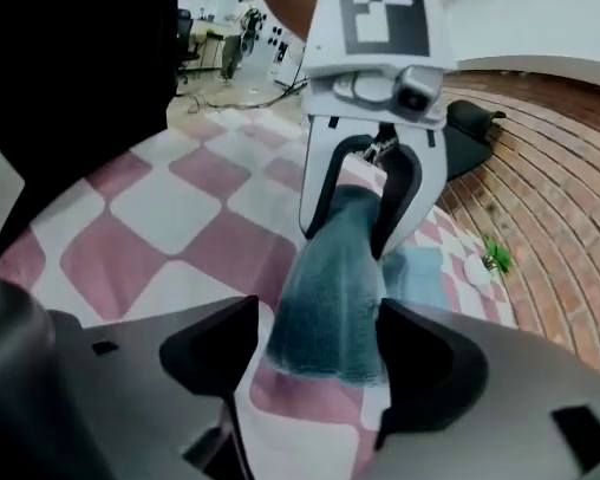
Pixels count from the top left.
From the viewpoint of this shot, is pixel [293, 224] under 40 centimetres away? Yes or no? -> Yes
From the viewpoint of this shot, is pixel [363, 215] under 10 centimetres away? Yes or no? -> No
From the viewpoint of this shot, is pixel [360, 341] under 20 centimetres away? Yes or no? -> Yes
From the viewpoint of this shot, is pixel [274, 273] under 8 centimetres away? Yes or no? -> No
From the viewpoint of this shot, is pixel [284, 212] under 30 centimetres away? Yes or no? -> Yes
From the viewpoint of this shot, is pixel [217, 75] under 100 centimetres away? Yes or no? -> No
